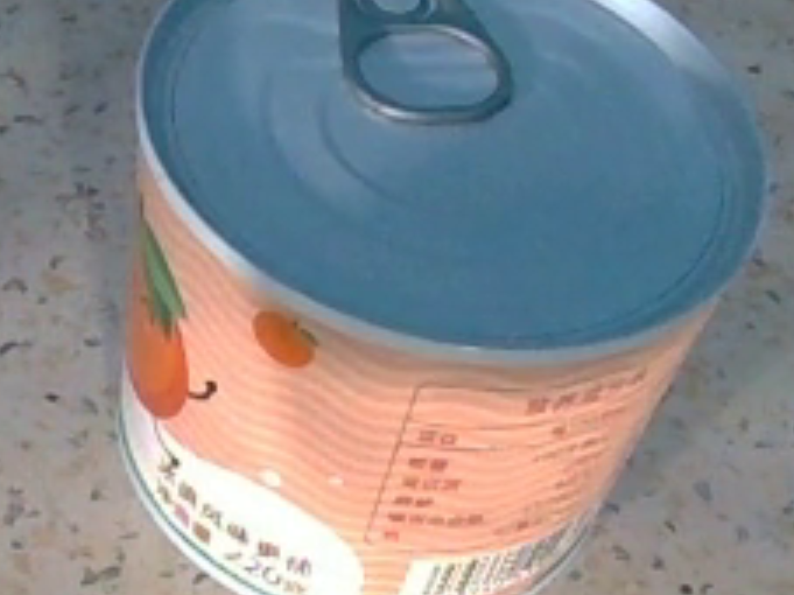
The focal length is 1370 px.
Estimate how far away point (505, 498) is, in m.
0.16
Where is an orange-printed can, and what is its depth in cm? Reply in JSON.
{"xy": [449, 183], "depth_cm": 15.6}
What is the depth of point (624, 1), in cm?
17.9
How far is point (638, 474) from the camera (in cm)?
20.7
